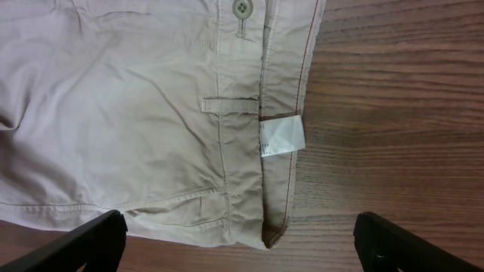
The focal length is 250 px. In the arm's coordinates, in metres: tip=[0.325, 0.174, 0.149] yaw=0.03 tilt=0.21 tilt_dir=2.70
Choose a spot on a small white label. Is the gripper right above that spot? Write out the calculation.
Small white label: at (281, 131)
Where the gripper would land: (271, 119)
Offset right in the picture ≈ 0.011 m
Offset up in the picture ≈ -0.011 m
Picture right, in the arm's axes = (cos(yaw), sin(yaw)) = (cos(0.03), sin(0.03)) = (1.000, 0.030)
Picture up, in the arm's axes = (-sin(yaw), cos(yaw)) = (-0.030, 1.000)
Move = offset right · picture right + offset up · picture up = 0.011 · (1.000, 0.030) + (-0.011) · (-0.030, 1.000) = (0.011, -0.011) m
Target = tip + move = (0.325, 0.174) + (0.011, -0.011) = (0.336, 0.163) m
Distance to move = √(0.011² + (-0.011)²) = 0.016 m
Lined up (within 0.02 m)? 0.016 < 0.02, so yes
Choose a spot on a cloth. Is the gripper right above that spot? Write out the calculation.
Cloth: at (140, 90)
Where the gripper would land: (271, 119)
Offset right in the picture ≈ -0.142 m
Offset up in the picture ≈ 0.023 m
Picture right, in the arm's axes = (cos(yaw), sin(yaw)) = (cos(0.03), sin(0.03)) = (1.000, 0.030)
Picture up, in the arm's axes = (-sin(yaw), cos(yaw)) = (-0.030, 1.000)
Move = offset right · picture right + offset up · picture up = -0.142 · (1.000, 0.030) + 0.023 · (-0.030, 1.000) = (-0.143, 0.019) m
Target = tip + move = (0.325, 0.174) + (-0.143, 0.019) = (0.182, 0.193) m
Distance to move = √((-0.143)² + 0.019²) = 0.144 m
Lined up (within 0.02 m)? 0.144 ≥ 0.02, so no
